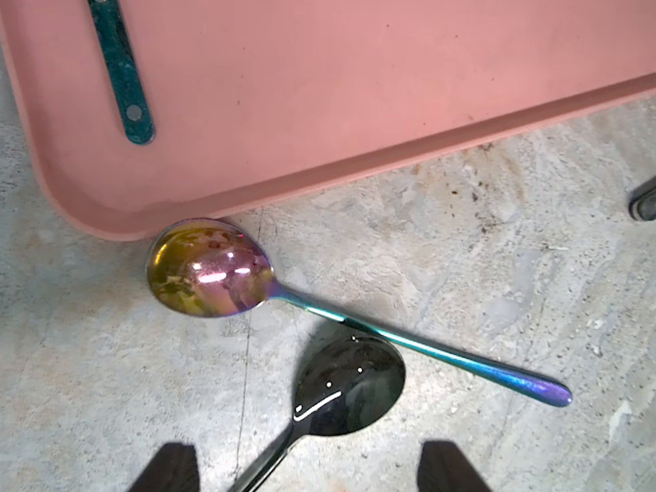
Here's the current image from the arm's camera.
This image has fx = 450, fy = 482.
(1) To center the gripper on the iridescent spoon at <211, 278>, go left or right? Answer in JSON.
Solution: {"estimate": "left"}
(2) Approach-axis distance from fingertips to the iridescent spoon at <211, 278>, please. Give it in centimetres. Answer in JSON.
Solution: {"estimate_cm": 8.3}
